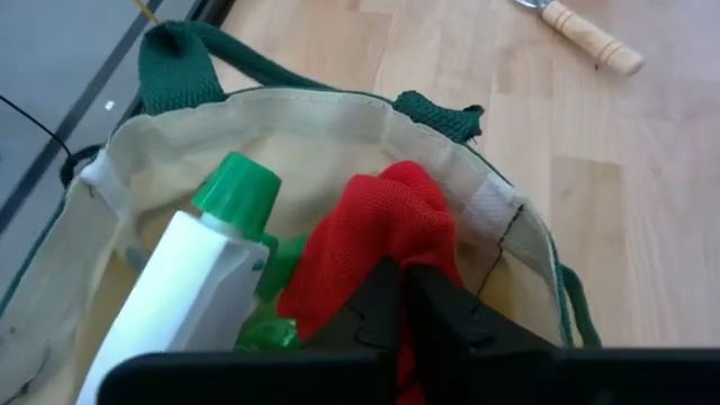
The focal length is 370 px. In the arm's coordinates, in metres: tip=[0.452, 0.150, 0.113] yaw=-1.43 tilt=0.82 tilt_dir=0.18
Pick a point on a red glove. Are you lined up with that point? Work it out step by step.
Red glove: pixel (377, 243)
Spot straight below the gripper: (396, 269)
Error right in the picture ≈ -0.006 m
Error up in the picture ≈ 0.002 m
Picture right, in the arm's axes = (cos(yaw), sin(yaw)) = (cos(-1.43), sin(-1.43)) = (0.140, -0.990)
Picture up, in the arm's axes = (-sin(yaw), cos(yaw)) = (0.990, 0.140)
Move = error right · picture right + error up · picture up = -0.006 · (0.140, -0.990) + 0.002 · (0.990, 0.140) = (0.001, 0.006) m
Goal = tip + move = (0.452, 0.150) + (0.001, 0.006) = (0.453, 0.156) m
Length of the move = √(0.001² + 0.006²) = 0.006 m
Lined up (within 0.02 m)? 0.006 < 0.02, so yes
